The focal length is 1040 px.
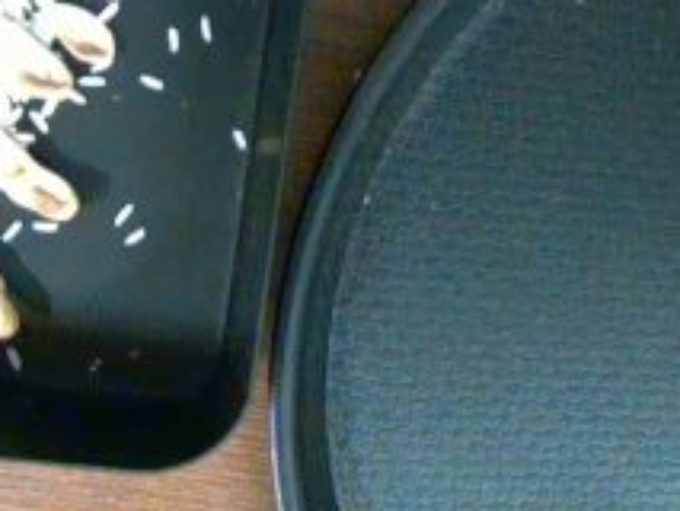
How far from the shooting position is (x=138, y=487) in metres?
0.307

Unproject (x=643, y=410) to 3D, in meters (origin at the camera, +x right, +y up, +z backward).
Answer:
(0.094, -0.048, -0.309)

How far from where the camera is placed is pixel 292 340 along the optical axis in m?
0.286

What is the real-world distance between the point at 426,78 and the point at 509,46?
0.026 metres

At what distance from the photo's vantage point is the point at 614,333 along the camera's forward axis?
0.306 meters

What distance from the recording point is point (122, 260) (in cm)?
30.0

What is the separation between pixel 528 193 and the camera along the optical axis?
11.82 inches

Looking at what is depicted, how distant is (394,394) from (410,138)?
75 mm

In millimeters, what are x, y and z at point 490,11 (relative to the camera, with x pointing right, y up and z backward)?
(43, 69, -294)

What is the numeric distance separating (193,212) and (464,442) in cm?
10.3

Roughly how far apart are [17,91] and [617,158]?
0.164 meters

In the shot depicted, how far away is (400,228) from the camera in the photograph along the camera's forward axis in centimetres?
30.3

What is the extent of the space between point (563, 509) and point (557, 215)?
9.1cm

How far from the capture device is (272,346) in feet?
0.948

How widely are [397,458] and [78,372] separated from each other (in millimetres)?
92

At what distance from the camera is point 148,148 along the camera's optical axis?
0.298 m

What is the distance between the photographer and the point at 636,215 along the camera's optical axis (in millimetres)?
302

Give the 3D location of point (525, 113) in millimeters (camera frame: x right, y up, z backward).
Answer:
(54, 41, -298)
